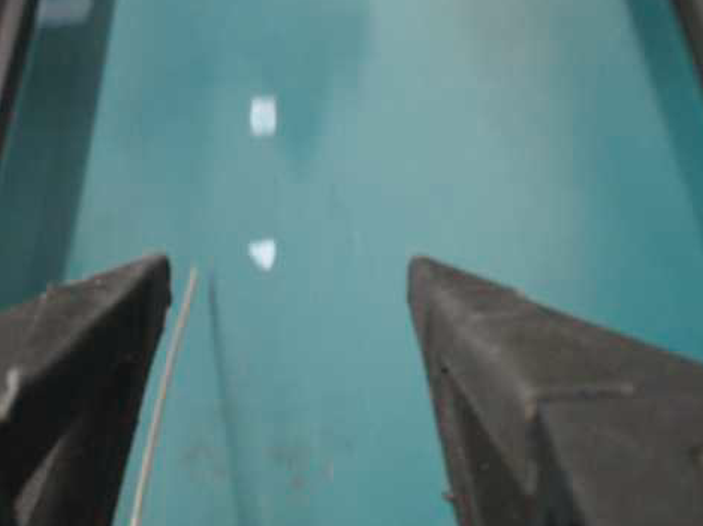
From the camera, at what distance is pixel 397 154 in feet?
1.32

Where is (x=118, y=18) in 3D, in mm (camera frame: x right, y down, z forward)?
(-105, -111, 434)

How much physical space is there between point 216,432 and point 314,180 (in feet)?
0.38

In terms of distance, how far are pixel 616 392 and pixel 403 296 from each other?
27.7 centimetres

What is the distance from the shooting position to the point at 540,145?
1.348 feet

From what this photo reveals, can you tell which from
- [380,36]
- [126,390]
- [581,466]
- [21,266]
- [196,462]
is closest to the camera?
[581,466]

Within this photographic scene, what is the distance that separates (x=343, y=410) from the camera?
333 millimetres

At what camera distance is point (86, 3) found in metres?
0.44

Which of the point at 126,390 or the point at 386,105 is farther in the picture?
the point at 386,105

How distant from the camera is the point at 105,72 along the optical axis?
41.4 cm

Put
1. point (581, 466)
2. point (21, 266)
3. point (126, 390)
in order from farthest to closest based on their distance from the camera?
point (21, 266) → point (126, 390) → point (581, 466)

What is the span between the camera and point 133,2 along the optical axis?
44.1 cm

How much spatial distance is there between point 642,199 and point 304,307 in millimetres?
147

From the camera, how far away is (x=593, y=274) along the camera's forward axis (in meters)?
0.38

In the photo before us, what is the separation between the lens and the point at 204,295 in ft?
1.16

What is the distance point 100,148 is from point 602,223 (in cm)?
20.3

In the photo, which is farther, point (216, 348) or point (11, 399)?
point (216, 348)

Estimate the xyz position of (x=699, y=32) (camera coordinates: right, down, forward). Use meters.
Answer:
(0.150, -0.100, 0.427)

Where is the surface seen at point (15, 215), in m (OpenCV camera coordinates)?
(-0.129, -0.018, 0.367)

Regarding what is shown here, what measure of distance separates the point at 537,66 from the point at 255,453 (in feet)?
0.73

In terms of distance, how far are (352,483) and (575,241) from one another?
135 millimetres

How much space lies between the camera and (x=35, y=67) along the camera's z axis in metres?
0.41

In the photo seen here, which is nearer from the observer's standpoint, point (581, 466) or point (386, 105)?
point (581, 466)
